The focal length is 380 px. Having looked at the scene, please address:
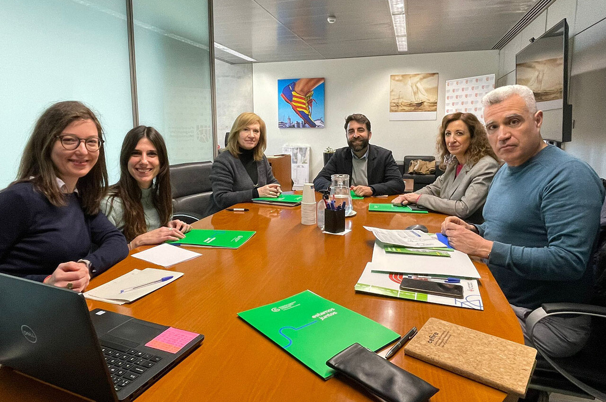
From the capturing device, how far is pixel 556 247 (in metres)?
1.30

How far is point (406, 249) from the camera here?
1.42 meters

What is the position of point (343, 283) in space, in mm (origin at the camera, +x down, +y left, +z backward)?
(252, -123, -1160)

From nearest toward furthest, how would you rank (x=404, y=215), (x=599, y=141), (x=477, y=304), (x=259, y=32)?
1. (x=477, y=304)
2. (x=404, y=215)
3. (x=599, y=141)
4. (x=259, y=32)

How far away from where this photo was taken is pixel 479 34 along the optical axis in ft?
18.7

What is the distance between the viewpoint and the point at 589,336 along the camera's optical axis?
1270mm

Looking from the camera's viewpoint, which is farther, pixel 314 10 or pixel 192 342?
pixel 314 10

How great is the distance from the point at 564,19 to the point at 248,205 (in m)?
3.26

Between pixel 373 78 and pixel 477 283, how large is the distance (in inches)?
268

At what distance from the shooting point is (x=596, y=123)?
3201 millimetres

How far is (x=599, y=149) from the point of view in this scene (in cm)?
318

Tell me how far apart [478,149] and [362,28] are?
11.8 ft

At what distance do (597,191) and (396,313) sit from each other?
3.02 feet

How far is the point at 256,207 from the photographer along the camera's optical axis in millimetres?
2389

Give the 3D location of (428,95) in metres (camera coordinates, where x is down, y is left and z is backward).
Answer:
(-1.98, -2.34, -7.12)

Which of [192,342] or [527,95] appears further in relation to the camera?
[527,95]

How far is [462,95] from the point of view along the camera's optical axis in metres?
6.87

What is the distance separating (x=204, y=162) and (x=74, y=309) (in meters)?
2.54

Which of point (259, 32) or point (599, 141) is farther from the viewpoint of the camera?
point (259, 32)

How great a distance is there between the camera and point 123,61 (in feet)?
10.6

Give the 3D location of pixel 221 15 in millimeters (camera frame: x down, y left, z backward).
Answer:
(-2301, 1008, -4730)

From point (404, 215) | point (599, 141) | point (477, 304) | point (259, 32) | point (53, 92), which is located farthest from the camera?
point (259, 32)

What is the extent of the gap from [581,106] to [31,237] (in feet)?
13.7
